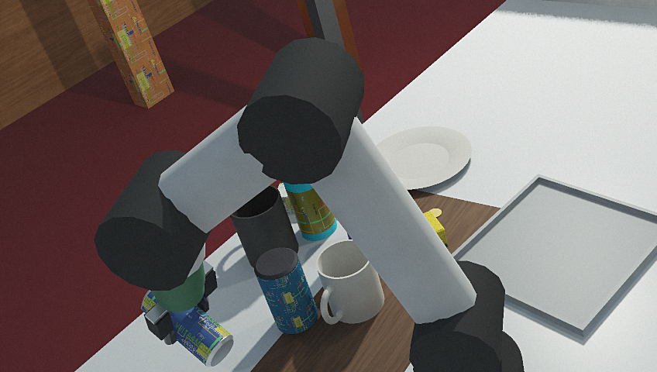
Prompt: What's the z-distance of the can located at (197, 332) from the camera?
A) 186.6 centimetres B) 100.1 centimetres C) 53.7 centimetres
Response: B

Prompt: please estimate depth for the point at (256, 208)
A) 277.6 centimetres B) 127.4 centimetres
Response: B

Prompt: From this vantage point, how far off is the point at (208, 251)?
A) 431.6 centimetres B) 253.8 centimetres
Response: B

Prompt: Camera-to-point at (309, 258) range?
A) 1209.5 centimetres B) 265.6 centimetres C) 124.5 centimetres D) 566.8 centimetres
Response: C

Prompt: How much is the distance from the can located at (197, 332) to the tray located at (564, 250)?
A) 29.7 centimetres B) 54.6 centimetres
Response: B

